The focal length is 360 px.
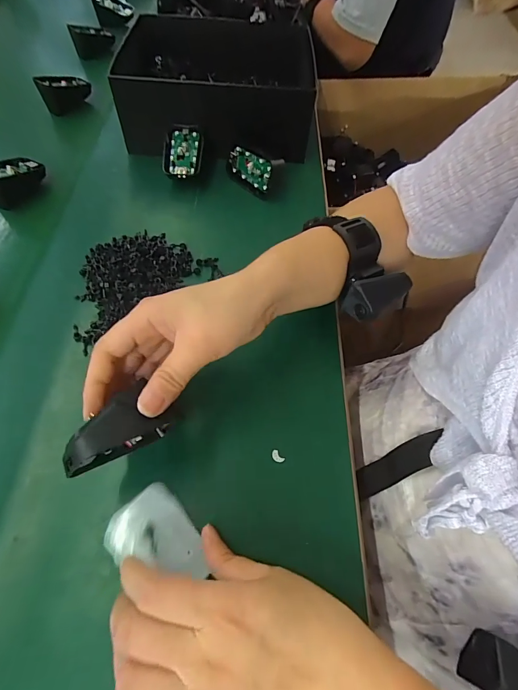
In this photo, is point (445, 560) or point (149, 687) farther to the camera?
point (445, 560)

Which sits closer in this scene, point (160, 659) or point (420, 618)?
point (160, 659)

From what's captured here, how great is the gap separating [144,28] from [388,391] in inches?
21.58

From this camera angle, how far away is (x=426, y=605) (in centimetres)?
26.2

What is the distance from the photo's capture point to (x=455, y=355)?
0.253 m

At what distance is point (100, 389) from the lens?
224 mm

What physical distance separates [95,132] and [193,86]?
0.788 ft

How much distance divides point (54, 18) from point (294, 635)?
1.211 m

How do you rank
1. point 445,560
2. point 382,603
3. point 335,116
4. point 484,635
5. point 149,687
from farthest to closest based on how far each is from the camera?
point 335,116, point 382,603, point 445,560, point 484,635, point 149,687

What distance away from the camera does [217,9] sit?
559 millimetres

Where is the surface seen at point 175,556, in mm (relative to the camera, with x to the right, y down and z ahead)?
(-54, 138, 232)

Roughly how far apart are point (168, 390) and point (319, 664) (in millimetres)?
158

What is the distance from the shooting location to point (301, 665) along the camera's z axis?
0.546 ft

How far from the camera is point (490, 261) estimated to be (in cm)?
25.7

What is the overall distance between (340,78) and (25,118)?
866 mm

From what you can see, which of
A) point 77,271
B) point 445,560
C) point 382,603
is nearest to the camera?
point 445,560

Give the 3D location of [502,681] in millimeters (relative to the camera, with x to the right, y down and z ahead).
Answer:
(124, 172, 183)

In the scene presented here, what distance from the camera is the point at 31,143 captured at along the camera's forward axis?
106.4cm

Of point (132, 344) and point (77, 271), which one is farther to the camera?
point (77, 271)

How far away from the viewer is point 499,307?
20.7 cm

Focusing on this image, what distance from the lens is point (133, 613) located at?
0.176 m

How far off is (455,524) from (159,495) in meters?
0.191

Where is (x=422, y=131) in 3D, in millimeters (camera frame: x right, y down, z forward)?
(364, -477, 794)
